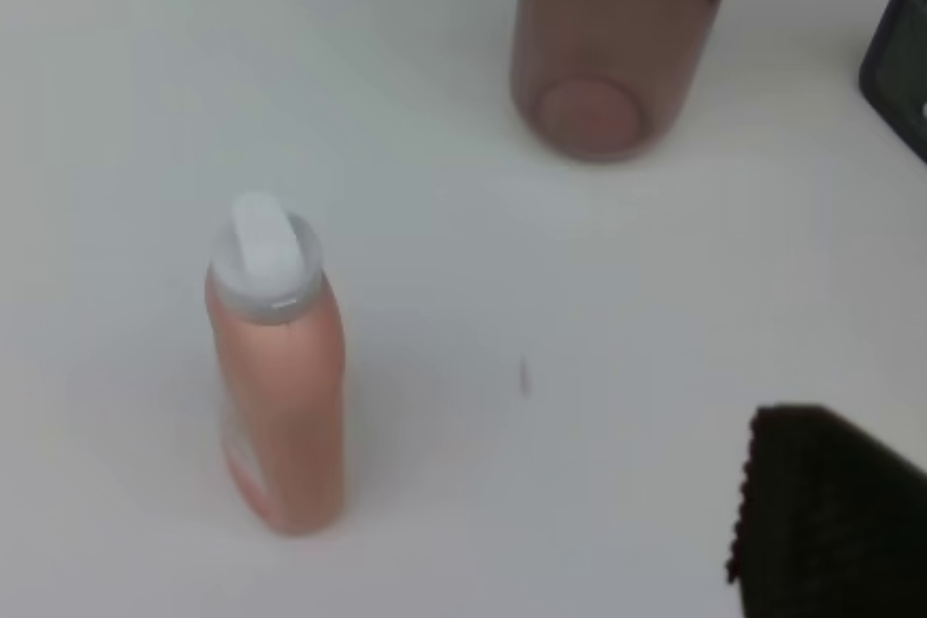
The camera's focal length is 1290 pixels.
the pink bottle @ (280, 391) lateral offset from jaws - left: 1 cm
range to the pink bottle @ (280, 391) - 32 cm
